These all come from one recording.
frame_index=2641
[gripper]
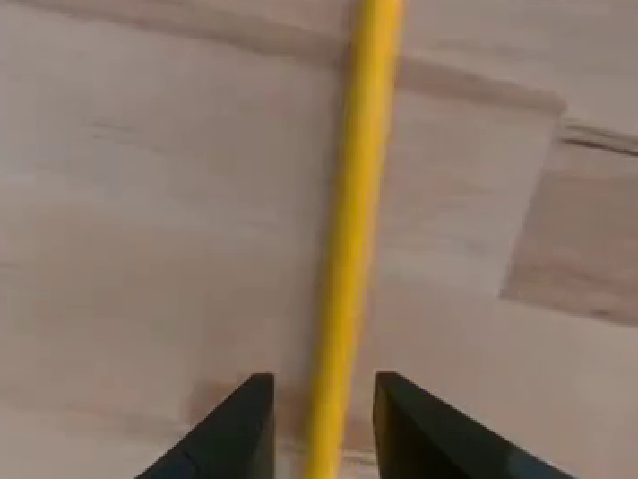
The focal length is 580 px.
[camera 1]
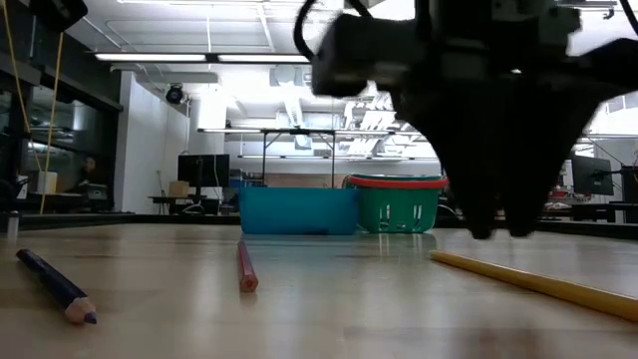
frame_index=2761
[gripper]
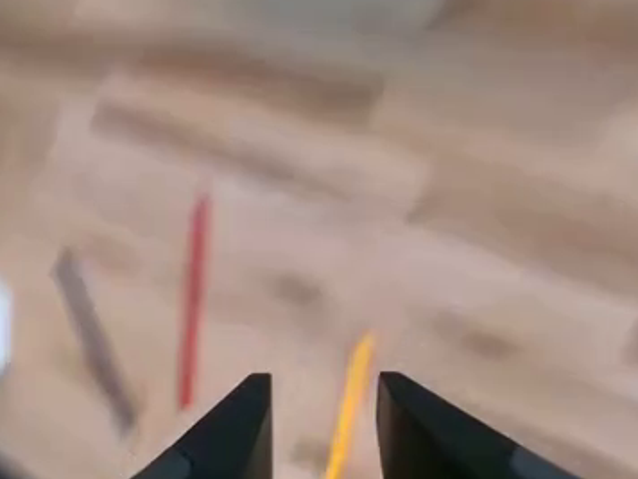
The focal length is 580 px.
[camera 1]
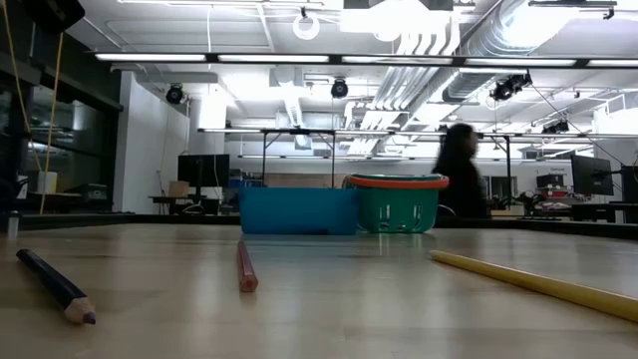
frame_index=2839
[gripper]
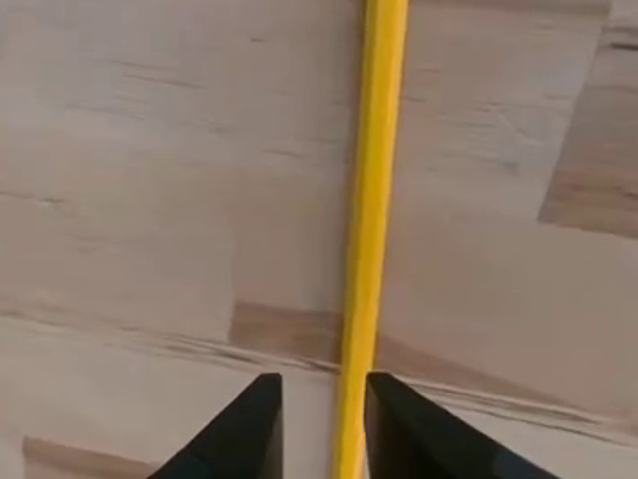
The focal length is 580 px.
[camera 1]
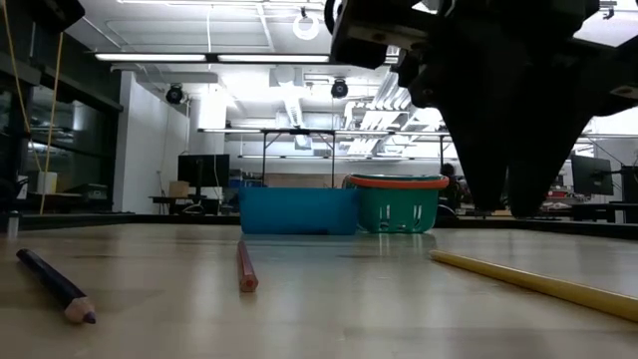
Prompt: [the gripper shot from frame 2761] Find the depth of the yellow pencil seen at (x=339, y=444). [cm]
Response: 40.1

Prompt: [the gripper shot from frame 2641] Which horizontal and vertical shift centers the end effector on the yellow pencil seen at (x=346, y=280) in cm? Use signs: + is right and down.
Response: [+0.5, -1.5]

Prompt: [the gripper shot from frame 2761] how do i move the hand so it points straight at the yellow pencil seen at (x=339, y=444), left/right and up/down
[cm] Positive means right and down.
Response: [+3.2, +17.9]

